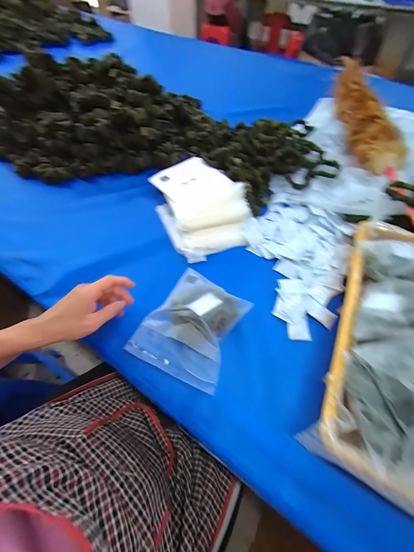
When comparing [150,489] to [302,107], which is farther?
[302,107]

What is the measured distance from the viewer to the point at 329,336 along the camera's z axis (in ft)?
1.176

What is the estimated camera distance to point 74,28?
1.164 meters

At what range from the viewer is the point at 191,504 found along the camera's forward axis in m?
0.339

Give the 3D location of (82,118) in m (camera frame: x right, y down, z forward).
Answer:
(-0.303, -0.385, 0.525)

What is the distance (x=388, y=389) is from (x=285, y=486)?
170 millimetres

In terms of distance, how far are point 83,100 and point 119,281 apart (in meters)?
0.510

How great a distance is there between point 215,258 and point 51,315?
28.0 centimetres

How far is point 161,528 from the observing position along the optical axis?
0.289 m

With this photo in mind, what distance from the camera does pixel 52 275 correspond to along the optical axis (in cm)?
40.2

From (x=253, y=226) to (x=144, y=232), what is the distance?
236 millimetres

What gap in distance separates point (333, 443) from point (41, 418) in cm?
43.9

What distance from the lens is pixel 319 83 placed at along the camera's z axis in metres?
1.010

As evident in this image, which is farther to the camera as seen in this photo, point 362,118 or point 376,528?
point 362,118

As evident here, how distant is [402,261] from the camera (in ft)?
1.127

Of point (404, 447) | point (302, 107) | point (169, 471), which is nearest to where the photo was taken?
point (404, 447)

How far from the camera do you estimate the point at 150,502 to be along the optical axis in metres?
0.297

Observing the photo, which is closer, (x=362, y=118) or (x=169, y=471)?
(x=169, y=471)

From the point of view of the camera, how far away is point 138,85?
645mm

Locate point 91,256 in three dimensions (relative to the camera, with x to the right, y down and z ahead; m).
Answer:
(-0.233, -0.038, 0.431)

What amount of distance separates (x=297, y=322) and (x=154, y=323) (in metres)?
0.233

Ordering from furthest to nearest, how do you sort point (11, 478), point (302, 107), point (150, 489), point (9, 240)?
point (302, 107), point (9, 240), point (150, 489), point (11, 478)

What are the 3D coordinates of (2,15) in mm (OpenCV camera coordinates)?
(-985, -1253, 1034)
